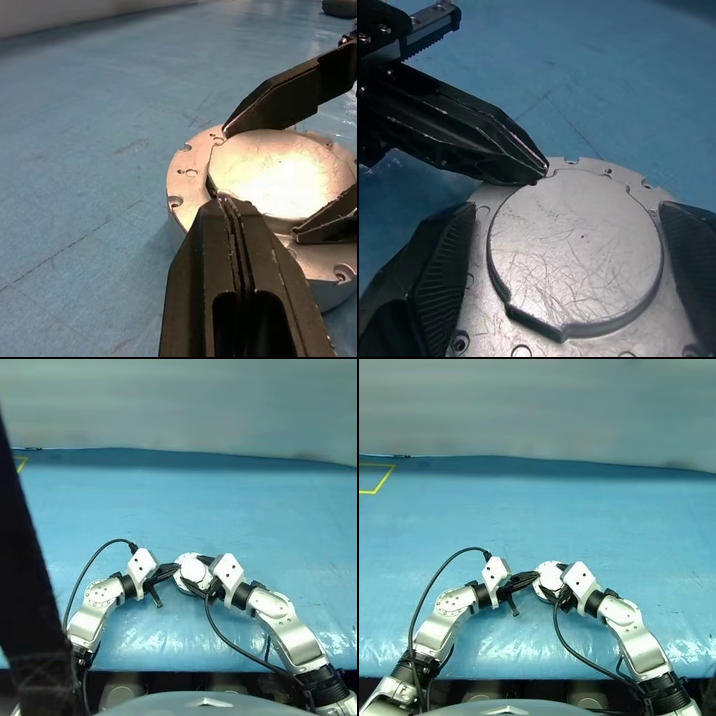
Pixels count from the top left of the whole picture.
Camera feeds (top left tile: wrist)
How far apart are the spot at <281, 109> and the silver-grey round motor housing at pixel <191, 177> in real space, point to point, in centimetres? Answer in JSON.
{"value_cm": 5.7}
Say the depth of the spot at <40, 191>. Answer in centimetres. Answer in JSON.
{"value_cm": 17.9}
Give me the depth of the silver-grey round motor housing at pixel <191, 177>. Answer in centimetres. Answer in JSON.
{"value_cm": 12.6}
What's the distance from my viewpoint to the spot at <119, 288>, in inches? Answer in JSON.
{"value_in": 5.0}
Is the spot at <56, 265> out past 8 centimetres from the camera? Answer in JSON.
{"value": true}
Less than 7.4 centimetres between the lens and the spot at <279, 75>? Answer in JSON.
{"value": false}
